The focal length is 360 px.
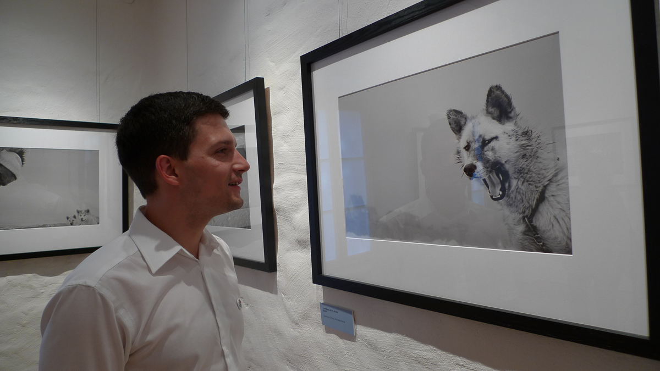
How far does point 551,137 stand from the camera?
2.16 ft

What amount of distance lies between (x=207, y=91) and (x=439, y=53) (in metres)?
1.22

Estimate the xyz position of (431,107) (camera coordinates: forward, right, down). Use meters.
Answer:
(0.83, 0.23, -0.18)

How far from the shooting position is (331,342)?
1.12 m

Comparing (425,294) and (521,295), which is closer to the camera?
(521,295)

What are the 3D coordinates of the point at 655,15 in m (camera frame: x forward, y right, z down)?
(0.55, 0.50, -0.26)

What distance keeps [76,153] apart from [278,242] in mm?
1270

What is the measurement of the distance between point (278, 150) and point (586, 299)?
0.98 meters

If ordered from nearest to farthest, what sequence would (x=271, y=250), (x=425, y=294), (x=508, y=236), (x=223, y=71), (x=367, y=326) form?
1. (x=508, y=236)
2. (x=425, y=294)
3. (x=367, y=326)
4. (x=271, y=250)
5. (x=223, y=71)

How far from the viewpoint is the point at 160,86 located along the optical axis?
205 centimetres

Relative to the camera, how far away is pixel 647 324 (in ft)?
1.87

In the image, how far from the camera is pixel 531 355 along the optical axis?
0.72 metres

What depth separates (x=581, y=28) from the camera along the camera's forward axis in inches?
24.3

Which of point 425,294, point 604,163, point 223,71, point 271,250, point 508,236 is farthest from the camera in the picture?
point 223,71

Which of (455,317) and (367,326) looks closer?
(455,317)

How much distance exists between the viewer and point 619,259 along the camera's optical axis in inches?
23.2

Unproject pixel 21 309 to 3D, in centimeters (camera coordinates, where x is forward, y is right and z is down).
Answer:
(172, -148, 60)

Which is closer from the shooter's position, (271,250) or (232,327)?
(232,327)

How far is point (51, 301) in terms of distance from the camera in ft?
2.16

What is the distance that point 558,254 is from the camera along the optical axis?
0.65 m

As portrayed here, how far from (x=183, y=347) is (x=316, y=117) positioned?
705 mm

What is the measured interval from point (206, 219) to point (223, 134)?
0.22 meters

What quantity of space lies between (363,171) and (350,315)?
16.9 inches
